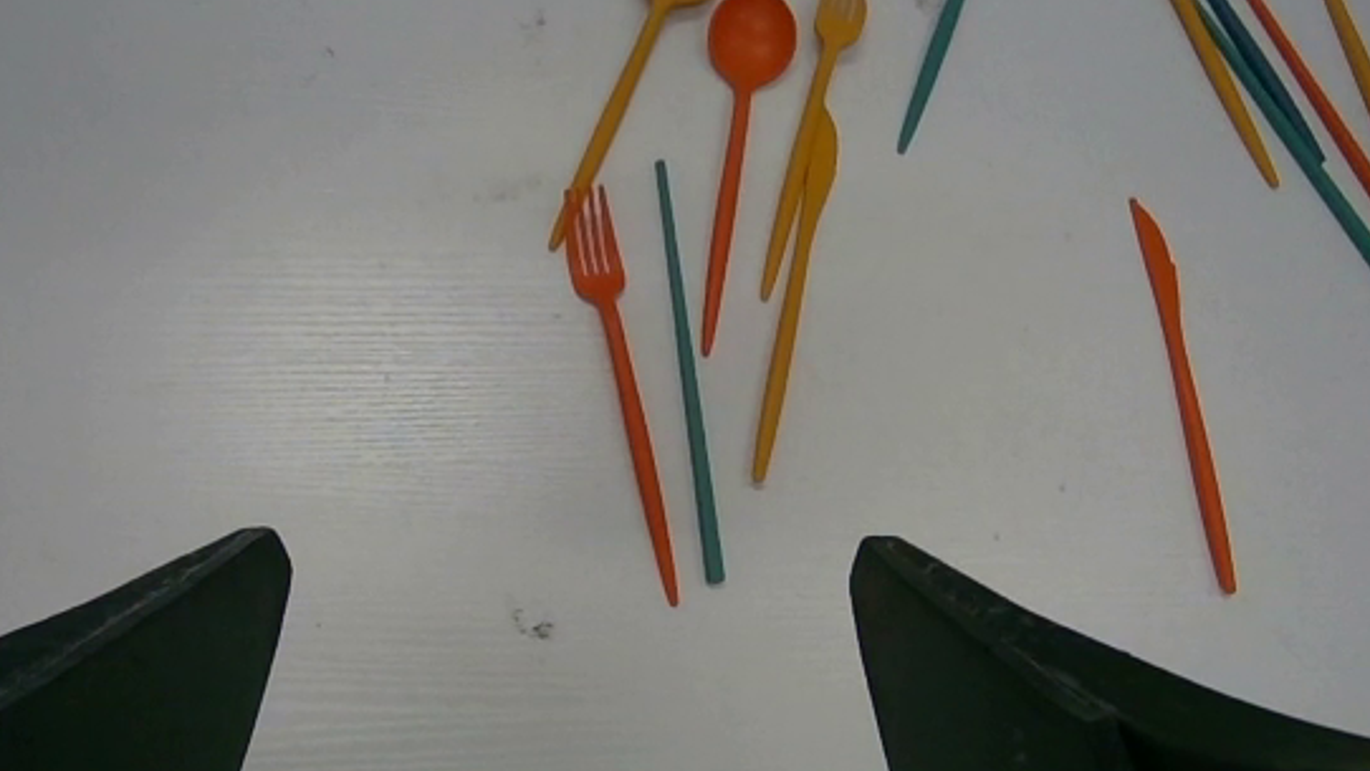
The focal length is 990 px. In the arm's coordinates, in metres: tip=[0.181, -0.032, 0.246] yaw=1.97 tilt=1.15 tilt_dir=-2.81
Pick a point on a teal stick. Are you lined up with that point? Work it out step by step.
Teal stick: at (668, 216)
Where the gripper would land, going straight down: (507, 647)
Offset right in the picture: about 0.065 m
Offset up in the picture: about 0.184 m
Picture right, in the arm's axes = (cos(yaw), sin(yaw)) = (cos(1.97), sin(1.97)) = (-0.389, 0.921)
Picture up, in the arm's axes = (-sin(yaw), cos(yaw)) = (-0.921, -0.389)
Move = offset right * picture right + offset up * picture up = 0.065 * (-0.389, 0.921) + 0.184 * (-0.921, -0.389) = (-0.195, -0.012) m
Goal = tip + move = (0.181, -0.032) + (-0.195, -0.012) = (-0.014, -0.044) m
Length of the move = sqrt((-0.195)^2 + (-0.012)^2) = 0.195 m
Lined up (within 0.02 m)? 0.195 >= 0.02, so no
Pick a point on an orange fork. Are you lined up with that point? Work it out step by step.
Orange fork: at (595, 254)
Where the gripper would land, going straight down: (507, 647)
Offset right in the picture: about 0.032 m
Offset up in the picture: about 0.164 m
Picture right, in the arm's axes = (cos(yaw), sin(yaw)) = (cos(1.97), sin(1.97)) = (-0.389, 0.921)
Picture up, in the arm's axes = (-sin(yaw), cos(yaw)) = (-0.921, -0.389)
Move = offset right * picture right + offset up * picture up = 0.032 * (-0.389, 0.921) + 0.164 * (-0.921, -0.389) = (-0.163, -0.034) m
Goal = tip + move = (0.181, -0.032) + (-0.163, -0.034) = (0.018, -0.066) m
Length of the move = sqrt((-0.163)^2 + (-0.034)^2) = 0.167 m
Lined up (within 0.02 m)? 0.167 >= 0.02, so no
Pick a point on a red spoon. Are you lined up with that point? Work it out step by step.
Red spoon: at (751, 26)
Where the gripper would land, going straight down: (507, 647)
Offset right in the picture: about 0.101 m
Offset up in the picture: about 0.273 m
Picture right, in the arm's axes = (cos(yaw), sin(yaw)) = (cos(1.97), sin(1.97)) = (-0.389, 0.921)
Picture up, in the arm's axes = (-sin(yaw), cos(yaw)) = (-0.921, -0.389)
Move = offset right * picture right + offset up * picture up = 0.101 * (-0.389, 0.921) + 0.273 * (-0.921, -0.389) = (-0.291, -0.013) m
Goal = tip + move = (0.181, -0.032) + (-0.291, -0.013) = (-0.110, -0.045) m
Length of the move = sqrt((-0.291)^2 + (-0.013)^2) = 0.291 m
Lined up (within 0.02 m)? 0.291 >= 0.02, so no
